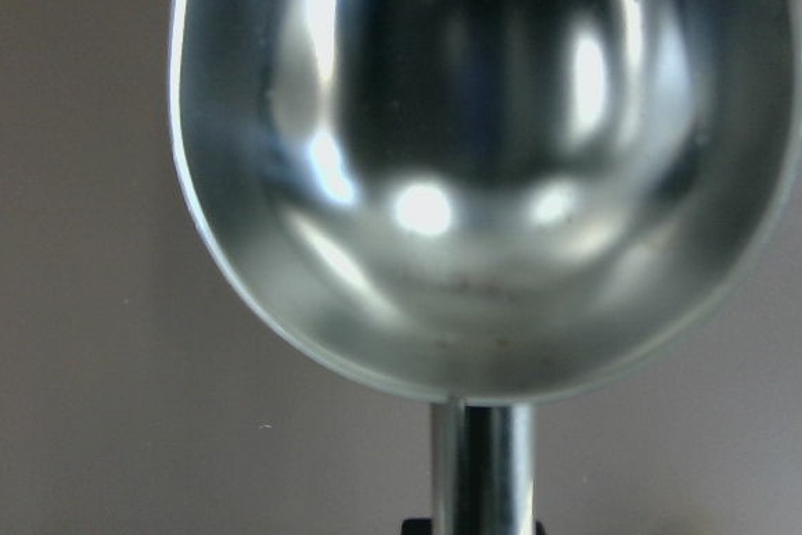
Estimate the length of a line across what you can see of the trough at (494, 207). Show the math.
Real size ≈ 10.5 cm
Opposite edges: (189, 207), (777, 207)
Size in pixels = 777 - 189 = 588 px
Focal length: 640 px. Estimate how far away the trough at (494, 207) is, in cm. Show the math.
Depth = focal length * real size / size in pixels = 640 * 10.5 / 588 = 11.4 cm
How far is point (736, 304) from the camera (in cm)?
36.5
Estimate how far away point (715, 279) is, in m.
0.11
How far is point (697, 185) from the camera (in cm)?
11.1
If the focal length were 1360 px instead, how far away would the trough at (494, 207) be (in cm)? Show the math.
Depth = focal length * real size / size in pixels = 1360 * 10.5 / 588 = 24.3 cm
